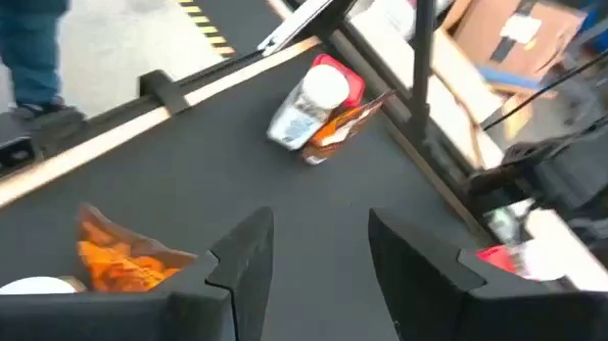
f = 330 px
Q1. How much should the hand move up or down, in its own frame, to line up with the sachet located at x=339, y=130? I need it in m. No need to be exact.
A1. 0.04 meters down

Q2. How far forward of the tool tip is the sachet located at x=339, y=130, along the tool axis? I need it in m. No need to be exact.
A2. 0.26 meters

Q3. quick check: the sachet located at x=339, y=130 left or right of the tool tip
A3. right

